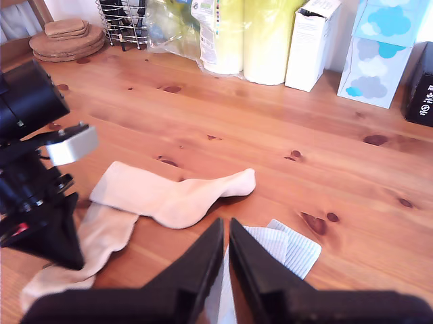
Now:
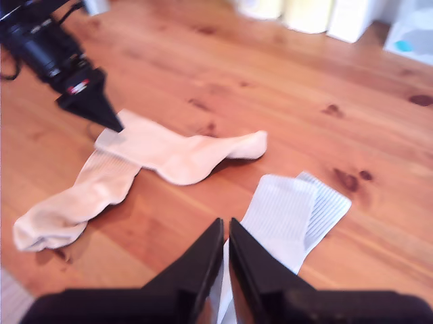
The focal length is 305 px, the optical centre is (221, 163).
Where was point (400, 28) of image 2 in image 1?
[349, 76]
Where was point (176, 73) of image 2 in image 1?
[145, 130]
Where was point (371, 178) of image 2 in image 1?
[337, 219]
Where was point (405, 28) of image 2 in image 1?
[354, 75]
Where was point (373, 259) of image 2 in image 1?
hidden
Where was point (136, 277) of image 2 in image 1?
out of view
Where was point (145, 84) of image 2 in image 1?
[114, 144]
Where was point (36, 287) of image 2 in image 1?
out of view
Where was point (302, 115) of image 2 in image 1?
[268, 162]
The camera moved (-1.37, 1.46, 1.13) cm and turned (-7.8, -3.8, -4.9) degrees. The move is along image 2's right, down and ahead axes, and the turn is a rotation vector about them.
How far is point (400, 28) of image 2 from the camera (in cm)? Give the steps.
Same point in image 1: (349, 76)
Lens distortion: small
With the camera's turn undone = (349, 76) rotated by (7.8, 3.8, 4.9) degrees = (390, 39)
Disparity in y = 39 - 28 = 11 px
Pixels from centre = 39 - 163 = -124 px
Depth = (focal length × move down - pixels from centre × move ahead) / disparity = (305 × 1.46 - (-124) × 1.13) / 11 = (445.3 - (-140.12)) / 11 = 585.42 / 11 = 53.2 cm
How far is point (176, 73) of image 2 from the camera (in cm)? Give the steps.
Same point in image 1: (145, 130)
Lens distortion: small
With the camera's turn undone = (145, 130) rotated by (7.8, 3.8, 4.9) degrees = (169, 82)
Disparity in y = 82 - 73 = 9 px, too small to triangulate
Estimated depth ≈ 53.6 cm
